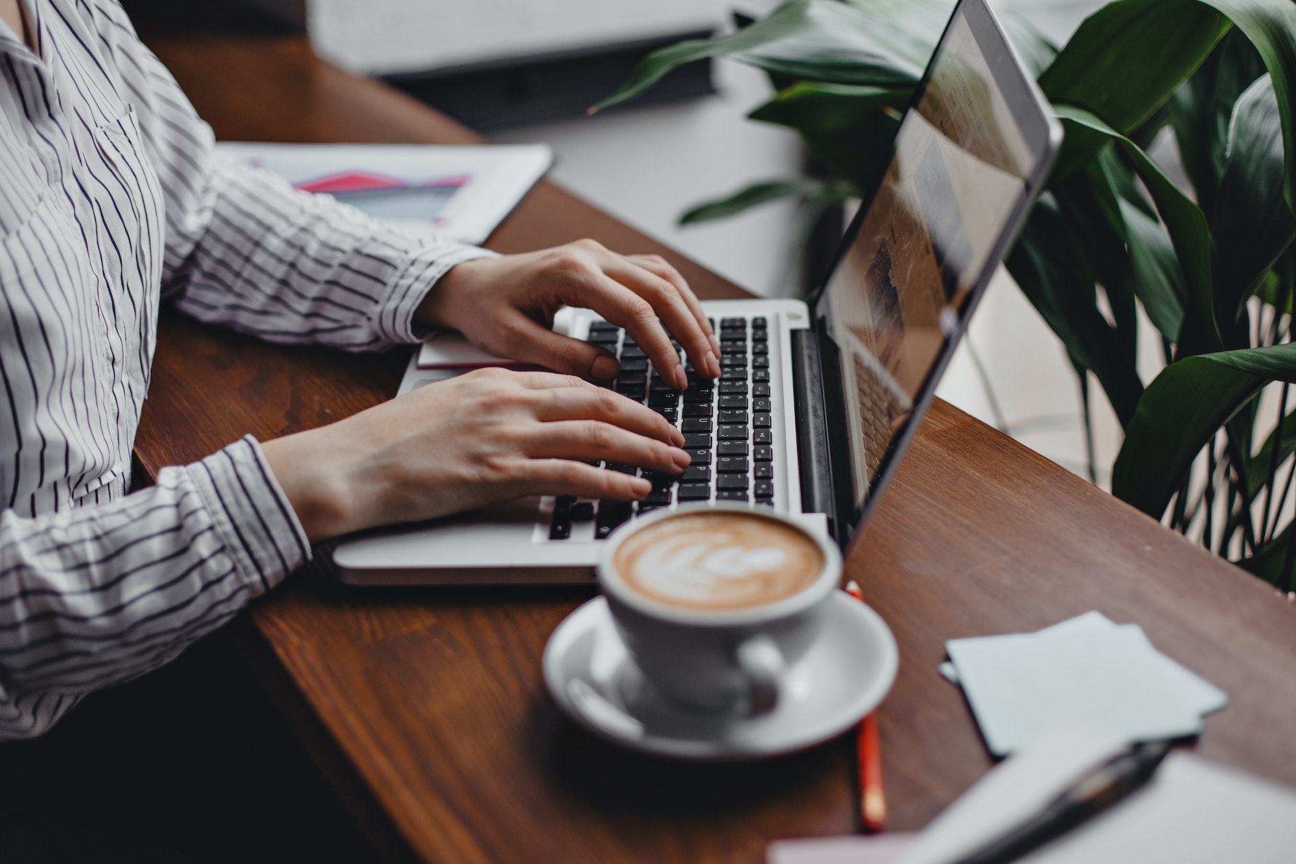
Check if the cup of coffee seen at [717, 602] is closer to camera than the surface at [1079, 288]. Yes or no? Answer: Yes
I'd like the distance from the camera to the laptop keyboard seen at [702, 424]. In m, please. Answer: About 0.713m.
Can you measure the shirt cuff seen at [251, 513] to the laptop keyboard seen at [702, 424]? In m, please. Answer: Roughly 0.240m in a straight line.
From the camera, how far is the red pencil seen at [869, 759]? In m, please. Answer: Roughly 0.517m.
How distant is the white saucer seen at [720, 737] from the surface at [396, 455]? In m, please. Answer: Estimated: 0.228m.
